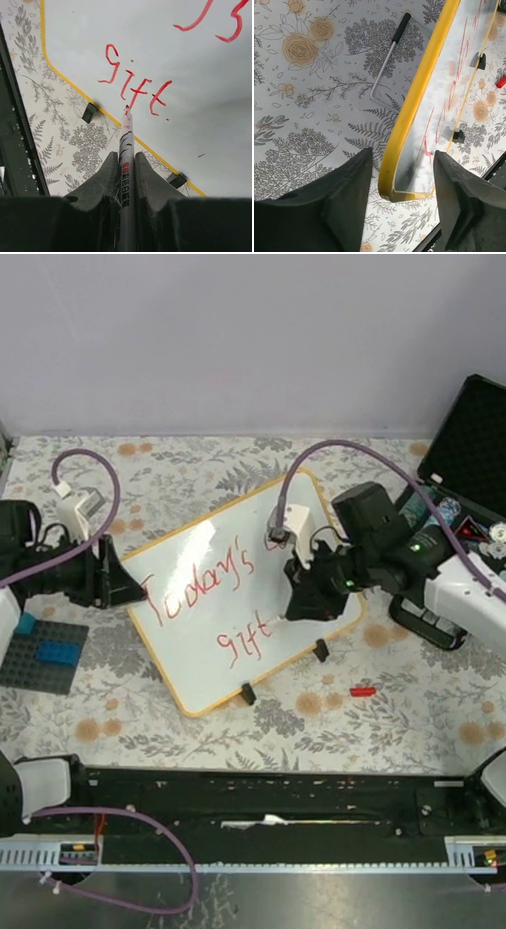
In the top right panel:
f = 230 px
<question>distance left right from fingers to the whiteboard seen at (417, 86)?</question>
<answer>0.3 inches to the right</answer>
<question>How far does the camera sit from the whiteboard seen at (417, 86)?</question>
<answer>3.8 inches</answer>
